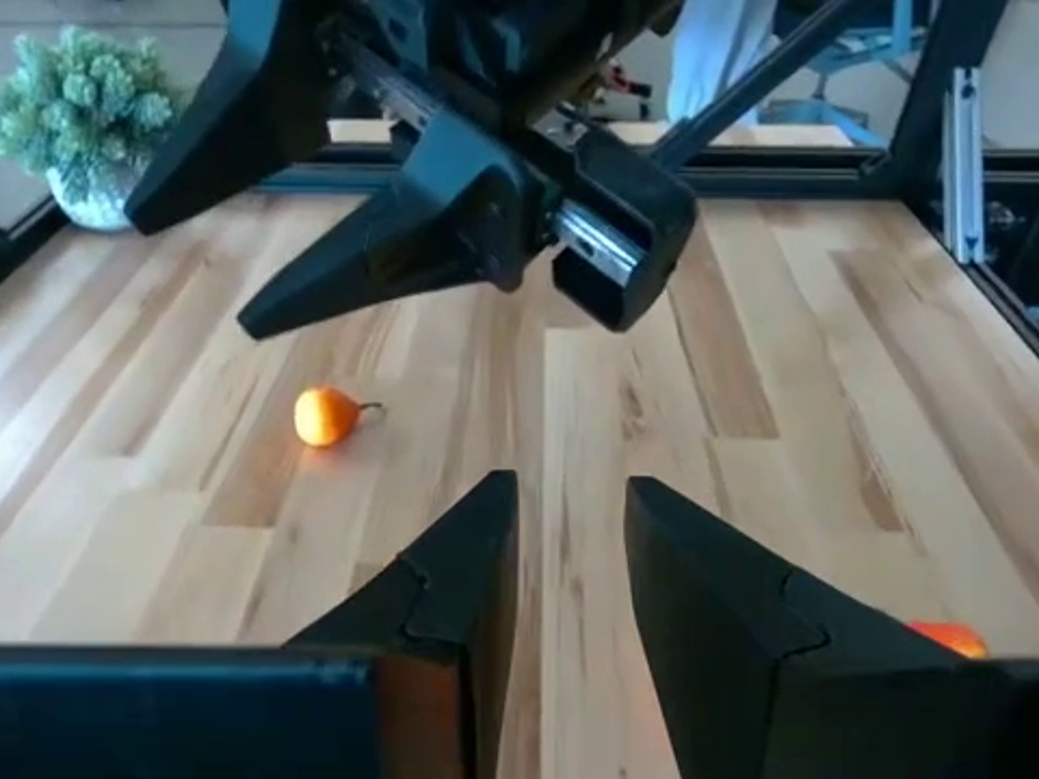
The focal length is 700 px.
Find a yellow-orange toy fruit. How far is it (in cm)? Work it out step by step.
Location: (327, 410)
Edge pixels: (294, 408), (354, 427)
Size in the image = sqrt((354 - 294)^2 + (427 - 408)^2) = 63 px
Physical size: about 3.4 cm
Depth = focal length * physical size / size in the image = 700 * 3.4 / 63 = 37.8 cm
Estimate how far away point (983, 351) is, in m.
0.450
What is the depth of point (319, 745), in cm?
3.5
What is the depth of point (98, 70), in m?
0.499
